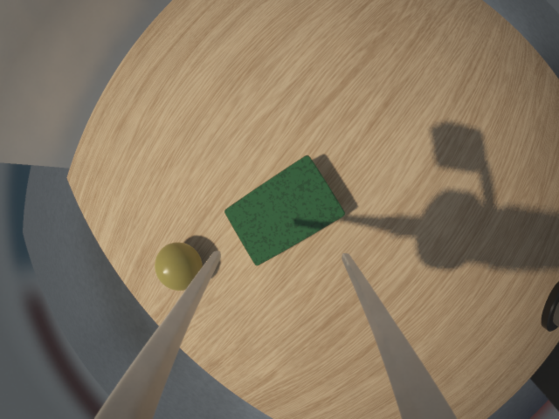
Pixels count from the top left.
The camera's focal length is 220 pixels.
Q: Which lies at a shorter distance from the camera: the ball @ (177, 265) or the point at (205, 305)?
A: the ball @ (177, 265)
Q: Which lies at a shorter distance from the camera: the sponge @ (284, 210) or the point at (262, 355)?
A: the sponge @ (284, 210)
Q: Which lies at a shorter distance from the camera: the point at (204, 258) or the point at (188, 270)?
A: the point at (188, 270)
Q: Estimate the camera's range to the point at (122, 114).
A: 29 cm
